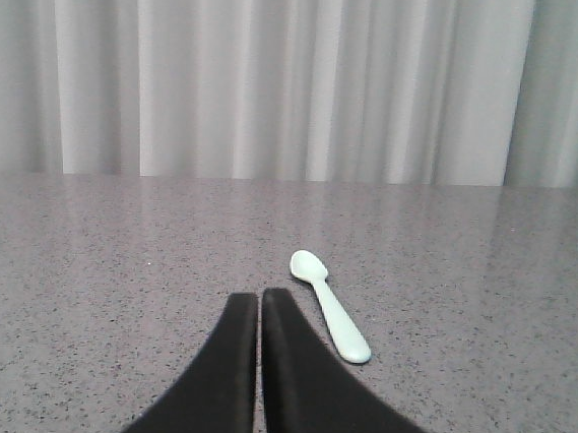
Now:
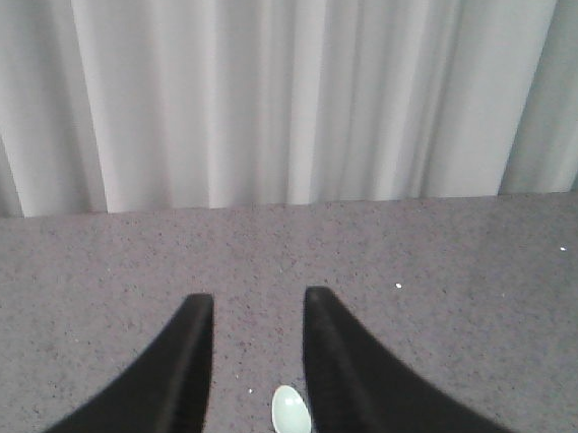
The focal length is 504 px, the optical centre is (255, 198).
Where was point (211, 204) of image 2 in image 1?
[235, 175]
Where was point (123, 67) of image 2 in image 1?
[172, 38]
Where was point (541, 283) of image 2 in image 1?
[548, 226]
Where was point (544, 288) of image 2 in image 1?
[551, 229]
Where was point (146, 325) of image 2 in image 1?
[172, 225]
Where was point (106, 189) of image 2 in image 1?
[141, 148]
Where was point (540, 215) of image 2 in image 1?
[544, 197]
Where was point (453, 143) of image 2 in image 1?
[458, 135]
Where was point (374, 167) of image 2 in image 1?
[386, 150]
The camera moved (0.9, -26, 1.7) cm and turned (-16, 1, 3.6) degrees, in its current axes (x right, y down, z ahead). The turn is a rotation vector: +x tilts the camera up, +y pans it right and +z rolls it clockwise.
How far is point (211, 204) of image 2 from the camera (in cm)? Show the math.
Same point in image 1: (235, 175)
Lens distortion: small
Corrected for the turn = (235, 175) rotated by (16, -1, -3.6) degrees = (219, 30)
Shift in y = 30 - 204 = -174 px
Pixels from centre = 30 - 198 = -168 px
Depth = (focal length × move down - pixels from centre × move ahead) / shift = (504 × (-26) - (-168) × 1.7) / (-174) = (-13104 - (-285.6)) / (-174) = -12818.4 / (-174) = 73.7 cm
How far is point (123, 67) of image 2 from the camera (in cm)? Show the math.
Same point in image 1: (172, 38)
Lens distortion: small
Corrected for the turn = (172, 38) rotated by (16, -1, -3.6) degrees = (134, -131)
Shift in y = -131 - 67 = -198 px
Pixels from centre = -131 - 198 = -329 px
Depth = (focal length × move down - pixels from centre × move ahead) / shift = (504 × (-26) - (-329) × 1.7) / (-198) = (-13104 - (-559.3)) / (-198) = -12544.7 / (-198) = 63.4 cm
